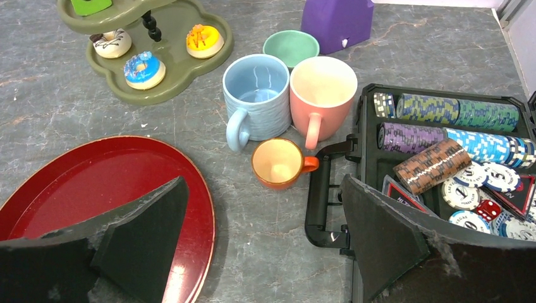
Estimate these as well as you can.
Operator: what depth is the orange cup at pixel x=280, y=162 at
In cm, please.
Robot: Approximately 35.3 cm.
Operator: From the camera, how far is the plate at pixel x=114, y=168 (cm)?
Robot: Approximately 40.7 cm.
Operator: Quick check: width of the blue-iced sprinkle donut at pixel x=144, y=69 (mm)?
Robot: Approximately 66 mm.
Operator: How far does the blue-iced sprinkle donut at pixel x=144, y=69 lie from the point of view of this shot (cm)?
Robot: Approximately 46.4 cm.
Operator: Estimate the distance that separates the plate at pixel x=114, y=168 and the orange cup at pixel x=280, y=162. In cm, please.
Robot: Approximately 25.1 cm.
